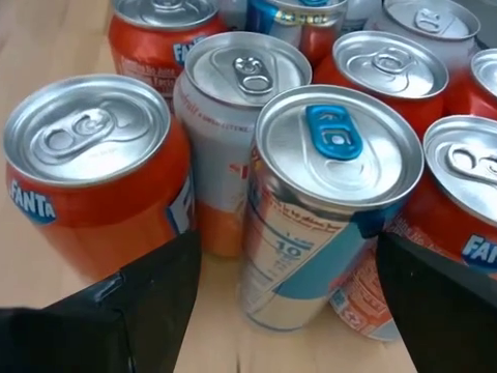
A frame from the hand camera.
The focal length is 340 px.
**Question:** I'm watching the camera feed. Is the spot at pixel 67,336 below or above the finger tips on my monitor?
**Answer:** Below.

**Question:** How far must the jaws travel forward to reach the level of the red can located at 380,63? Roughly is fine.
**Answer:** 7 centimeters.

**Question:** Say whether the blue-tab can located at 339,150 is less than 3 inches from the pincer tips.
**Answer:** Yes.

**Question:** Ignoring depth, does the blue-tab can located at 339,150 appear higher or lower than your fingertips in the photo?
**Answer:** Higher.

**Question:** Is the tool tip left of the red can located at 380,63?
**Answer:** Yes.

